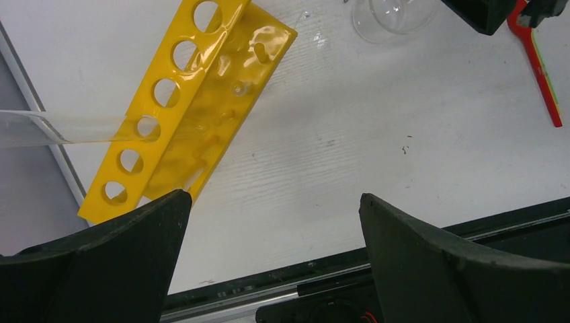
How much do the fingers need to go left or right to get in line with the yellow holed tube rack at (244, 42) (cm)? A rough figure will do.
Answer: left 3 centimetres
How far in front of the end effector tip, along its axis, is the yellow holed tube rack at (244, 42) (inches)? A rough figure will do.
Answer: ~7 inches
